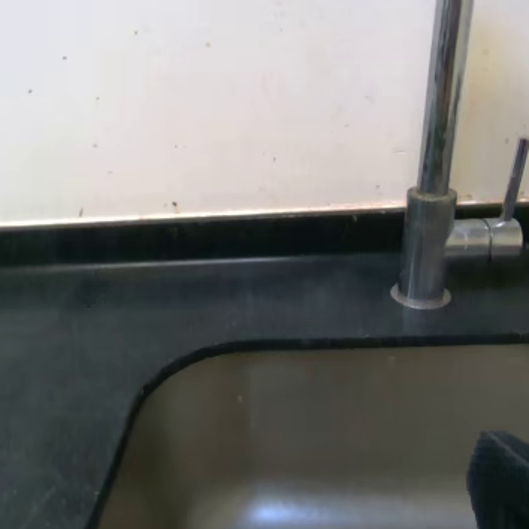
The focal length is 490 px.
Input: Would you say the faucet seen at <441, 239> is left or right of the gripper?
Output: right
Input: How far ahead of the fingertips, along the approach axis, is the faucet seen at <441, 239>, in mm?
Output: 282
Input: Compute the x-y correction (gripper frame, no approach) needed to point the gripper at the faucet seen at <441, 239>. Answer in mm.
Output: 158 to the right, then 81 down
